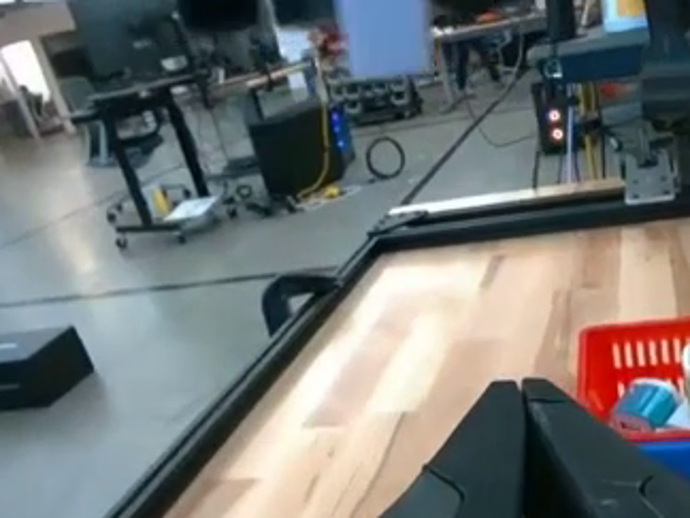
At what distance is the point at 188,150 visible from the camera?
504.5 cm

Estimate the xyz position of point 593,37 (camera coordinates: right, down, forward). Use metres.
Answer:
(0.394, -0.353, 1.059)

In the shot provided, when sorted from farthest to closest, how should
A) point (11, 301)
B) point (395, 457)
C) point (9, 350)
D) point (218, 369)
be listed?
point (11, 301), point (9, 350), point (218, 369), point (395, 457)

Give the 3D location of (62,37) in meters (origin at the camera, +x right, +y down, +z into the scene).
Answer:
(-2.099, -1.675, 5.689)

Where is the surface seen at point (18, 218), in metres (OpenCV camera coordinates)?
(-2.560, -0.313, 5.980)

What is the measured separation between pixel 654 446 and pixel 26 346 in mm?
3038

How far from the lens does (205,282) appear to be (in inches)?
149.17

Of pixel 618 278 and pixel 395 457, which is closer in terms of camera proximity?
pixel 395 457

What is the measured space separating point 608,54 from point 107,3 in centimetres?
361.4

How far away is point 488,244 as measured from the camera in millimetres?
737

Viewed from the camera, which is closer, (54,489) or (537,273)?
(537,273)

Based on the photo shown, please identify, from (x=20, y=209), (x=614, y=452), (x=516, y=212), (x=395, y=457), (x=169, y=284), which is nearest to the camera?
(x=614, y=452)

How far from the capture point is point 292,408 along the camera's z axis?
52.6 centimetres

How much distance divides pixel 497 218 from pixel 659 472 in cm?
71.6

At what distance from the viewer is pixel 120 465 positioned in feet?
7.459

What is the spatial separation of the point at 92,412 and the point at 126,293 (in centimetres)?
135.2

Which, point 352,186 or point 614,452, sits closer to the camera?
point 614,452

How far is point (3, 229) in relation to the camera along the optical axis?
5.867 m

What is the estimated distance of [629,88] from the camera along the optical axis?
1.018 m

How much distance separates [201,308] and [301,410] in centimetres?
296.7

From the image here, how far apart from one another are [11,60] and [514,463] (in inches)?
255.68

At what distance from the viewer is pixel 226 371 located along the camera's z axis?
2717mm

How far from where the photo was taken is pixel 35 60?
5.832 m
